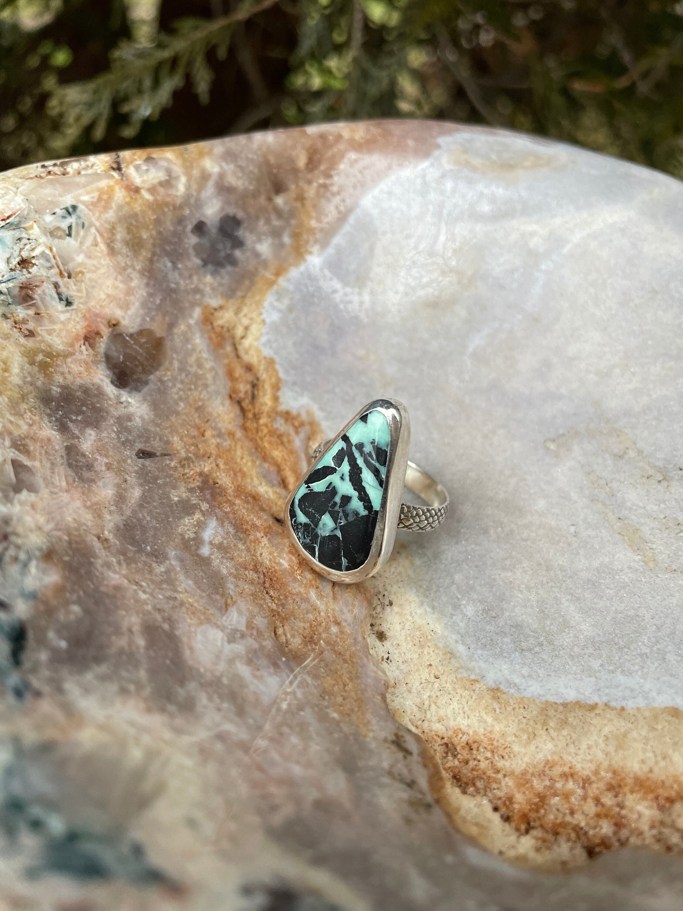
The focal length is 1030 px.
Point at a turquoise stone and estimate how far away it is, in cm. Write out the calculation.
Pixel: (344, 495)
Edges: (322, 563), (373, 408)
Size in pixels = sqrt((373 - 322)^2 + (563 - 408)^2) = 163 px
Physical size ≈ 2.3 cm
Distance = focal length * physical size / size in pixels = 1030 * 2.3 / 163 = 14.5 cm
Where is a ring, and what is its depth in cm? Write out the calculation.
Pixel: (362, 495)
Edges: (322, 574), (405, 408)
Size in pixels = sqrt((405 - 322)^2 + (574 - 408)^2) = 186 px
Physical size ≈ 2.6 cm
Distance = focal length * physical size / size in pixels = 1030 * 2.6 / 186 = 14.4 cm
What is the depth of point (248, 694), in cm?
13.0
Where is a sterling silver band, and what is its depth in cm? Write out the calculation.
Pixel: (418, 487)
Edges: (318, 444), (445, 515)
Size in pixels = sqrt((445 - 318)^2 + (515 - 444)^2) = 145 px
Physical size ≈ 2.1 cm
Distance = focal length * physical size / size in pixels = 1030 * 2.1 / 145 = 14.9 cm
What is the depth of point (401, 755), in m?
0.130
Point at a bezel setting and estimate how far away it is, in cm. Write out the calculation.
Pixel: (388, 493)
Edges: (342, 582), (397, 402)
Size in pixels = sqrt((397 - 342)^2 + (582 - 402)^2) = 188 px
Physical size ≈ 2.6 cm
Distance = focal length * physical size / size in pixels = 1030 * 2.6 / 188 = 14.2 cm
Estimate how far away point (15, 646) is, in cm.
12.5
